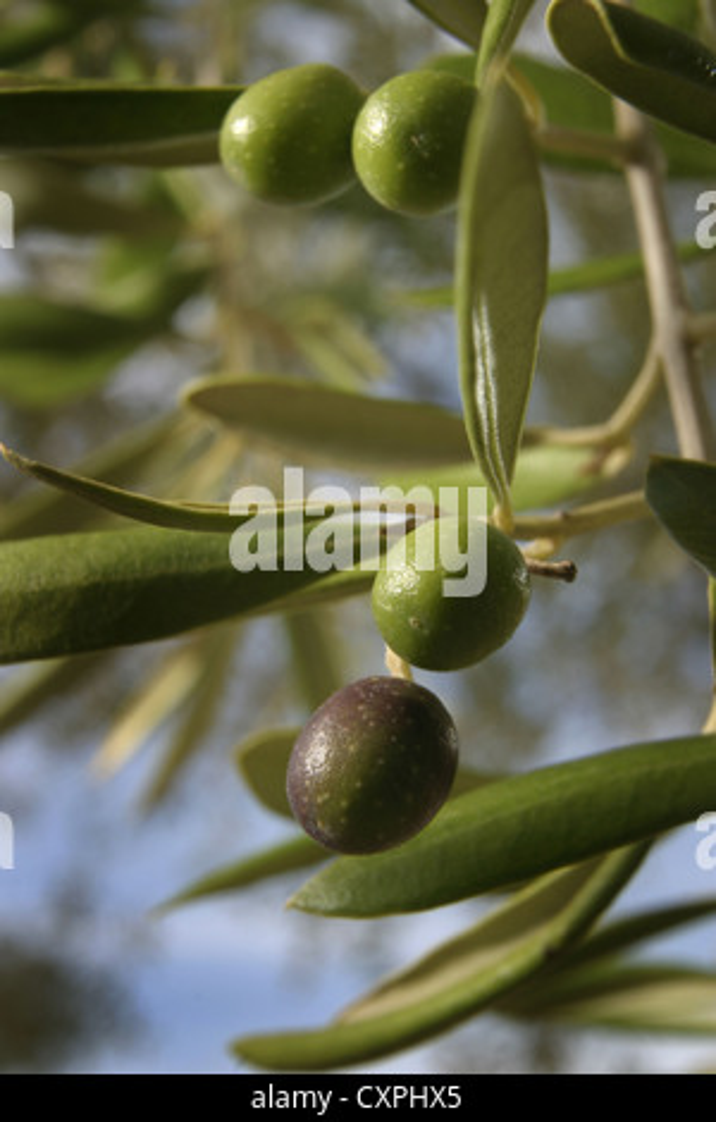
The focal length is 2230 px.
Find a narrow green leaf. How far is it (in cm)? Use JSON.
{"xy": [500, 280], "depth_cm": 23.2}
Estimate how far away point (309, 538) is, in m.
0.273
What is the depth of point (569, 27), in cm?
25.0
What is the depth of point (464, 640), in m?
0.242
